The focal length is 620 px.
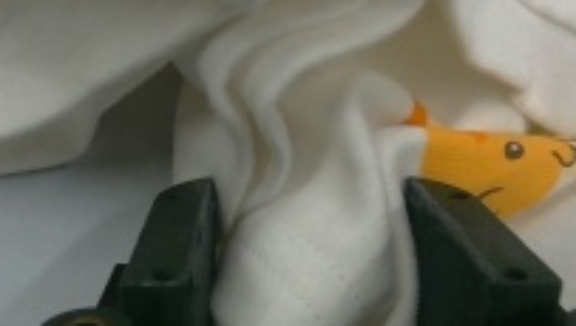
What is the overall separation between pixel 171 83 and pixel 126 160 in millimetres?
19

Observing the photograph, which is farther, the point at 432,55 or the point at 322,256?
the point at 432,55

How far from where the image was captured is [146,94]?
0.117 m

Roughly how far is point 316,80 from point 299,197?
1.9cm

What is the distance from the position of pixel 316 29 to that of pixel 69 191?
0.179 ft

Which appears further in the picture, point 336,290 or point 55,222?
point 55,222

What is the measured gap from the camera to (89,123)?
98mm

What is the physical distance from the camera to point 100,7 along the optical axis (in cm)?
9.7

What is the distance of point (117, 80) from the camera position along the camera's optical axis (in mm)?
95

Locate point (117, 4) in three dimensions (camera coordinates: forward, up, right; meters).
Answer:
(0.096, 0.025, -0.027)

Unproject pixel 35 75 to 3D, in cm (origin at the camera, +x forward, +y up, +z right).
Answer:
(9.9, 1.4, -4.1)

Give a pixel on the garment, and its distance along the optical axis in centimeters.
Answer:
(341, 58), 9.7 centimeters

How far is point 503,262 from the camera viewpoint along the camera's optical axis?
0.075 m

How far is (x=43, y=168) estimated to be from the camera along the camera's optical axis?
0.364 ft

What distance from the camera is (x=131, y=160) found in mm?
108

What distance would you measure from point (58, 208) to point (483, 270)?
78mm

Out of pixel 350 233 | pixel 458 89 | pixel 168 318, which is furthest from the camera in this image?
pixel 458 89

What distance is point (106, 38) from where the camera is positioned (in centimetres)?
9.6
